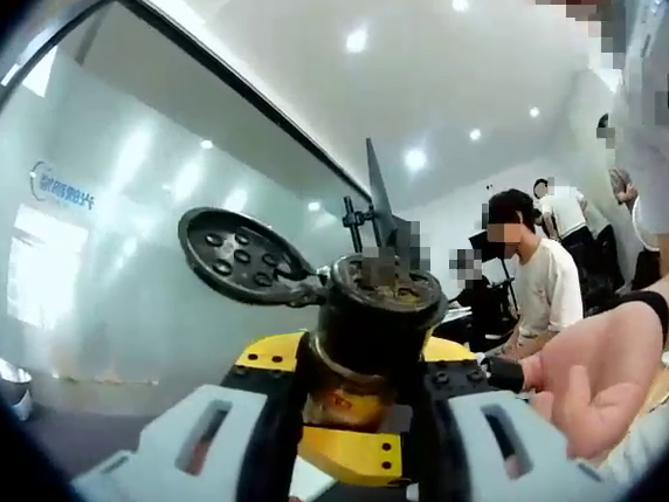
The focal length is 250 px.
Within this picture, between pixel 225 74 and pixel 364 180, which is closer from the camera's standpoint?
pixel 225 74

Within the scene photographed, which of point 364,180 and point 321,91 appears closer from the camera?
point 321,91

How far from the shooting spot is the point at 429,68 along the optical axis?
1.353 meters

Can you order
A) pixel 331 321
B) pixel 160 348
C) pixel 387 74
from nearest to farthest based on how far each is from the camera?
pixel 331 321 < pixel 160 348 < pixel 387 74

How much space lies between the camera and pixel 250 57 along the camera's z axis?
1090 mm

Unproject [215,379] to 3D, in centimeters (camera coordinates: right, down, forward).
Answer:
(-38.1, 41.4, 64.4)

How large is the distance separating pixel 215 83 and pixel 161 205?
31.83 inches

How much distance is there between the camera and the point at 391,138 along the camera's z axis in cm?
207.3

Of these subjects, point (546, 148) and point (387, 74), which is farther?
point (546, 148)

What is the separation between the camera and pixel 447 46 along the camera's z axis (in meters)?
1.149

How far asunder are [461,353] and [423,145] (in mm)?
2565

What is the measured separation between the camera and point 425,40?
1117mm

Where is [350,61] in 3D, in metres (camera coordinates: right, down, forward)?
(0.080, -1.228, 1.265)

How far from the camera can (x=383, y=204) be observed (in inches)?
32.28

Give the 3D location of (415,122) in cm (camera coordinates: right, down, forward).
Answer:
(71.7, -114.4, 190.8)

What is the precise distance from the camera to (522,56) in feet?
3.627

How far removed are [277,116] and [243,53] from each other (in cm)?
51.0

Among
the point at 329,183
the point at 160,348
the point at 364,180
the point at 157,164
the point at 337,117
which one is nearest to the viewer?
the point at 160,348

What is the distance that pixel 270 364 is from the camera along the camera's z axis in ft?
0.264

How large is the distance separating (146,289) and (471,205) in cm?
362.3

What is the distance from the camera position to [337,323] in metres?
0.073

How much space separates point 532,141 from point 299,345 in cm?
366.3

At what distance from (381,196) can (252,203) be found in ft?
1.983
